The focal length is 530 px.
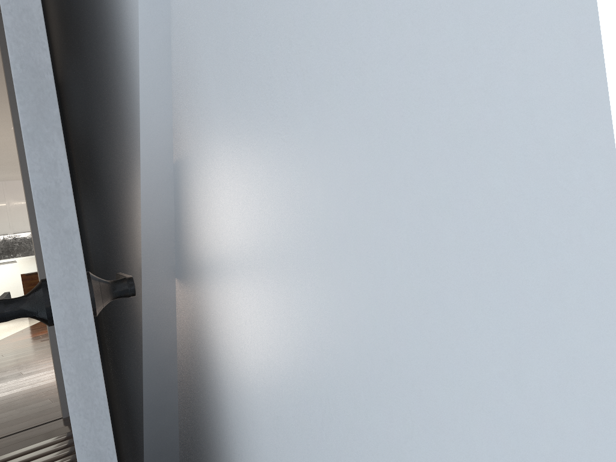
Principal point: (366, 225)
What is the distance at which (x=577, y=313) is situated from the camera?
0.20 meters

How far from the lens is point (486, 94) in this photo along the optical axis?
0.22 meters

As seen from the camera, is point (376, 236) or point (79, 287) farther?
point (79, 287)

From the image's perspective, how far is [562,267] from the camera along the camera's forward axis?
0.20 meters

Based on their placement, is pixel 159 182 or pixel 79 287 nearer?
pixel 79 287

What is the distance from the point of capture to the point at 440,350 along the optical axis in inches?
10.8

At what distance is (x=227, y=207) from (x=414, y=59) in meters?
0.36

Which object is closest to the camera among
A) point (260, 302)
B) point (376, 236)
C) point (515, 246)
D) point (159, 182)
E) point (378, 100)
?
point (515, 246)

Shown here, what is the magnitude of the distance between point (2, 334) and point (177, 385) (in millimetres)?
7800

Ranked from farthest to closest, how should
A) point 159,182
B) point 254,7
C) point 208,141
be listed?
1. point 159,182
2. point 208,141
3. point 254,7

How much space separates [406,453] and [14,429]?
12.3ft

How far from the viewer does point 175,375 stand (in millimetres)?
1012

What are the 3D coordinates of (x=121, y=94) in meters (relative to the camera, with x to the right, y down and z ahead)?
(-0.36, -0.19, 0.78)

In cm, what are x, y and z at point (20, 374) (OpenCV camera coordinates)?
(-303, 130, 464)

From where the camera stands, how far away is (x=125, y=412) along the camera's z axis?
1.21 m

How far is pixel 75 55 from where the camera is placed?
3.54 feet

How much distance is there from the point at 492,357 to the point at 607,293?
2.8 inches

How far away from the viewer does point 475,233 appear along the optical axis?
239mm

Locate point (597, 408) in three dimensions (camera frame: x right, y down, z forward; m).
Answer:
(0.09, 0.07, 0.20)

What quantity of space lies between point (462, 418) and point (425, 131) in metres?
0.15

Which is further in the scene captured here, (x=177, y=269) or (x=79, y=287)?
(x=177, y=269)

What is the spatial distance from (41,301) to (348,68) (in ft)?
1.75

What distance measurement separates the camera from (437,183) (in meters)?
0.26
